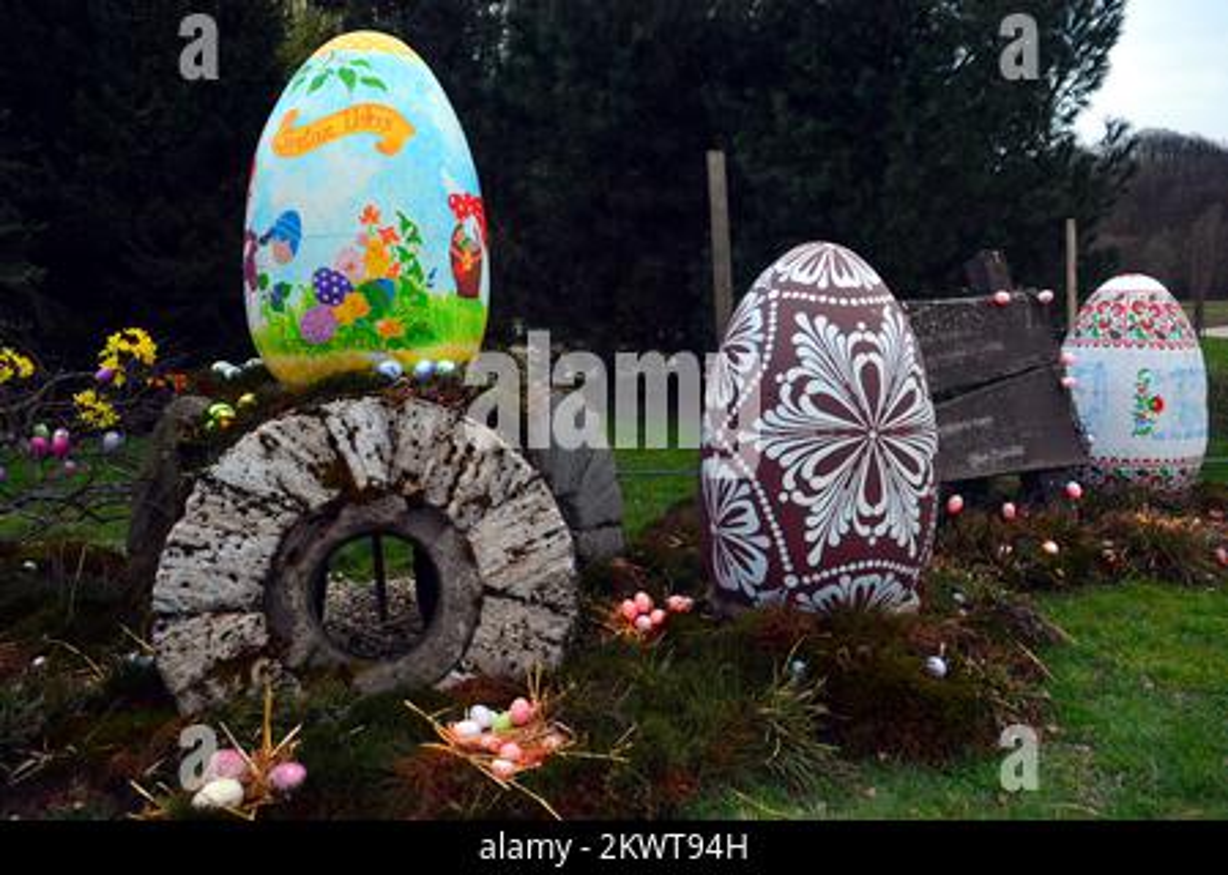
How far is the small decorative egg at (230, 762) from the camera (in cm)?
309.0
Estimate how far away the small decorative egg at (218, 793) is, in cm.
295.9
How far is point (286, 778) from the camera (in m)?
3.035
